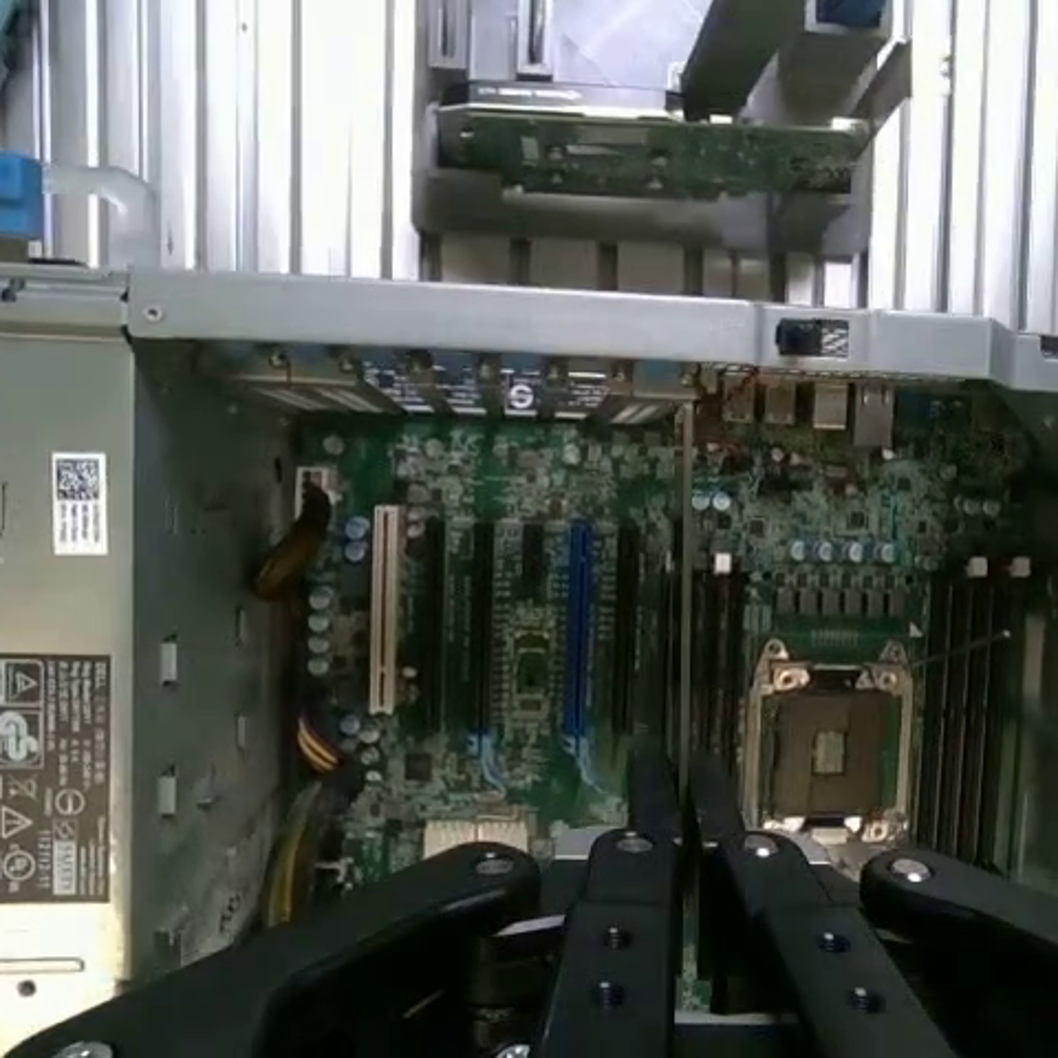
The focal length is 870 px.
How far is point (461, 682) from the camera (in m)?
0.376
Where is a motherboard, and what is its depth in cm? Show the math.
Location: (538, 596)
Edge pixels: (297, 656), (931, 592)
Apparent span = √((931 − 297)² + (656 − 592)²) = 637 px
Physical span ≈ 28.1 cm
Distance from the camera = focal length × physical span / apparent span = 870 × 28.1 / 637 = 38.4 cm
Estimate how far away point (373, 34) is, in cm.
37.6
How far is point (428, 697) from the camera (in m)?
0.370
